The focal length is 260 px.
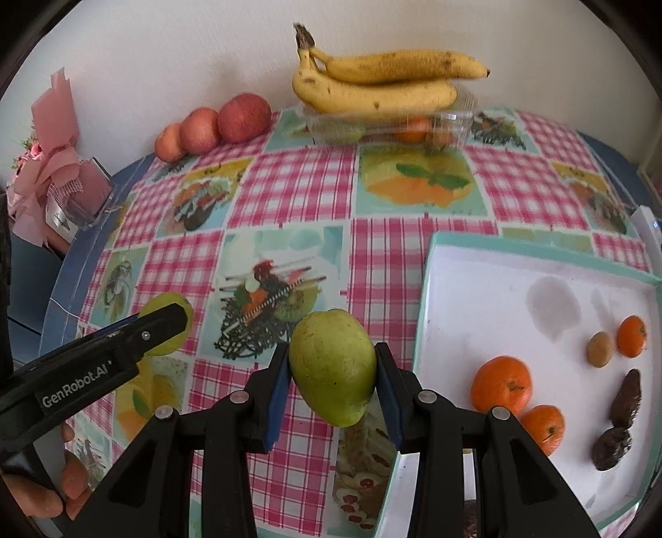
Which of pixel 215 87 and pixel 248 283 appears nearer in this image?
pixel 248 283

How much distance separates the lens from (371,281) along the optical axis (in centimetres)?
18.4

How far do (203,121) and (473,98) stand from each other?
13.90 inches

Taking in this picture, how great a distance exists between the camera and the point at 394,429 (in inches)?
2.85

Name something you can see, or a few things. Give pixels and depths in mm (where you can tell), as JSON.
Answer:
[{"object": "teal-rimmed white tray", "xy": [430, 265]}, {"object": "green pear", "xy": [333, 366], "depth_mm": 94}]

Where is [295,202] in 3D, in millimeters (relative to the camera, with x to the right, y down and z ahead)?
(-32, -76, 225)

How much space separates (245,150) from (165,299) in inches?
10.09

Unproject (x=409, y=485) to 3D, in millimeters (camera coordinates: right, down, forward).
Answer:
(50, 127, 117)

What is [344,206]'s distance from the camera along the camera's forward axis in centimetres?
21.0

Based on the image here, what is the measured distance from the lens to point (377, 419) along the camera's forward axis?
0.144m

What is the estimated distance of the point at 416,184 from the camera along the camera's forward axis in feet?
0.676

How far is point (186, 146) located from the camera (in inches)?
12.06

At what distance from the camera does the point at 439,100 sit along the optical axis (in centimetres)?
18.3

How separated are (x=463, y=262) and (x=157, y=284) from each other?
0.962 ft

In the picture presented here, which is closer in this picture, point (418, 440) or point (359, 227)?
point (418, 440)

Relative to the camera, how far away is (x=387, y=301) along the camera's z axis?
17.5 centimetres

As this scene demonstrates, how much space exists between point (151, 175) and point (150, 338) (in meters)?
0.405

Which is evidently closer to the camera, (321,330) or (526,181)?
(321,330)
